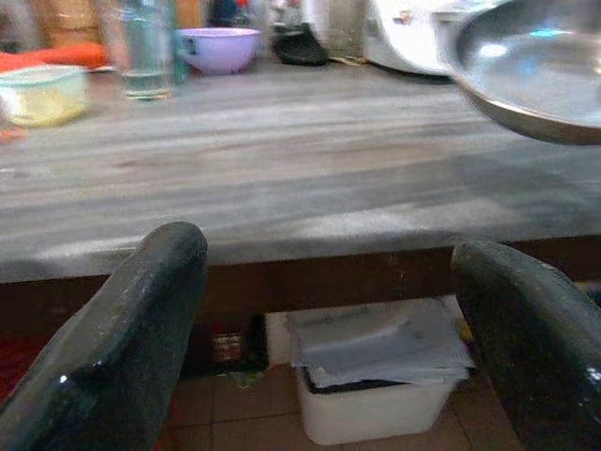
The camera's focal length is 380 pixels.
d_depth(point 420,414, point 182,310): 70.7 cm
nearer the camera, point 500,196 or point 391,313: point 500,196
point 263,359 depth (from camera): 96.8 cm
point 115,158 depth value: 30.1 cm
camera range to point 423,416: 79.4 cm
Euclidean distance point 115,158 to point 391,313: 64.2 cm
